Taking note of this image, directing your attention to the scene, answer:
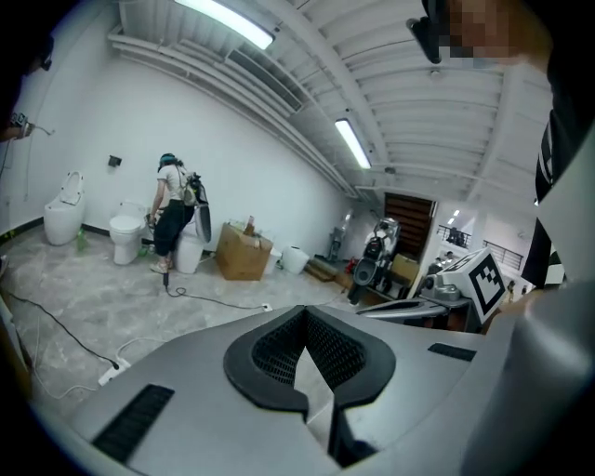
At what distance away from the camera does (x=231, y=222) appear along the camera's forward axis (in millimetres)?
2191

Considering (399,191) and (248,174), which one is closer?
(248,174)

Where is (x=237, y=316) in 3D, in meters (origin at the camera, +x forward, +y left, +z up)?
(1.191, 0.646, -0.770)

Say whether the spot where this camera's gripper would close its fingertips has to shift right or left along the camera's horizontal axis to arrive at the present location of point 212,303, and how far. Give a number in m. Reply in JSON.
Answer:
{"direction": "left", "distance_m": 0.927}

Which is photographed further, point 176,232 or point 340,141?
point 340,141

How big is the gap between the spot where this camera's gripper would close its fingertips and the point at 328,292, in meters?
2.80

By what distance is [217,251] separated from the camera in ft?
7.13

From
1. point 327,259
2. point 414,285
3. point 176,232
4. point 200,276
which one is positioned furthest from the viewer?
point 327,259

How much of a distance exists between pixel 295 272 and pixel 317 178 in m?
2.40

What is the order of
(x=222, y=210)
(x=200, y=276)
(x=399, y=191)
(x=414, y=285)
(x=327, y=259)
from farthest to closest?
(x=327, y=259)
(x=399, y=191)
(x=414, y=285)
(x=222, y=210)
(x=200, y=276)

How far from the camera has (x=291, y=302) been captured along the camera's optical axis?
1.84 m

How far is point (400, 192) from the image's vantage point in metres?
2.94

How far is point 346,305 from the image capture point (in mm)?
2323

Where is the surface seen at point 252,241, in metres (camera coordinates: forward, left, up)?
(1.864, 0.707, -0.050)

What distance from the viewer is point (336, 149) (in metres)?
2.72

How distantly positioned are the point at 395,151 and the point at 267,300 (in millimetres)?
3160

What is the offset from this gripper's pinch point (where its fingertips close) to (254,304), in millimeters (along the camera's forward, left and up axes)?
(1376, 581, -721)

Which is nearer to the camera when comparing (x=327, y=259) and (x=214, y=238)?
(x=214, y=238)

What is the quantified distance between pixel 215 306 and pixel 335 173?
3.38m

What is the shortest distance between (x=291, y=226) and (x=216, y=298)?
7.533 ft

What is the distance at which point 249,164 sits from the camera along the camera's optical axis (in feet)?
7.21

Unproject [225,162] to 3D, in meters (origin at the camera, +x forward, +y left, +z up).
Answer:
(1.921, 1.254, 1.208)

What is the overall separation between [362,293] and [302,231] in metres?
2.02

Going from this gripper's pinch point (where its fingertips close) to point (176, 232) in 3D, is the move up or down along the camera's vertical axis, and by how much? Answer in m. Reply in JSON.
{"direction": "up", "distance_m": 0.104}

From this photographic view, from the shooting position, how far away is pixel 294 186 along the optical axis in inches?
118.58

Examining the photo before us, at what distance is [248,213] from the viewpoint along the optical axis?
247.5cm

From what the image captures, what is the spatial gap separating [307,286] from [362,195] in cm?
319.1
